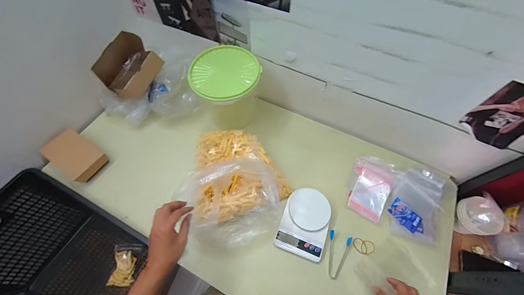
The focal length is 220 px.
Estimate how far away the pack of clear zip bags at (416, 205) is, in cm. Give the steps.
Opposite edges: (424, 168), (407, 238)
Real size ≈ 20.1 cm
Size in the image = √((424 - 407)² + (238 - 168)²) = 72 px
Depth = focal length × real size / size in the image = 220 × 20.1 / 72 = 61.4 cm
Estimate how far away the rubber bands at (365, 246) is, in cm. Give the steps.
Opposite edges: (352, 243), (375, 249)
Real size ≈ 6.5 cm
Size in the image = √((375 - 352)² + (249 - 243)²) = 24 px
Depth = focal length × real size / size in the image = 220 × 6.5 / 24 = 59.6 cm
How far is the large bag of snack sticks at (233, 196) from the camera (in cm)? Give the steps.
Opposite edges: (255, 136), (211, 242)
Real size ≈ 32.1 cm
Size in the image = √((255 - 211)² + (242 - 136)²) = 115 px
Depth = focal length × real size / size in the image = 220 × 32.1 / 115 = 61.4 cm
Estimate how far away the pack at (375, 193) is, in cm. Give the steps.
Opposite edges: (382, 160), (358, 213)
Real size ≈ 17.4 cm
Size in the image = √((382 - 358)² + (213 - 160)²) = 58 px
Depth = focal length × real size / size in the image = 220 × 17.4 / 58 = 66.0 cm
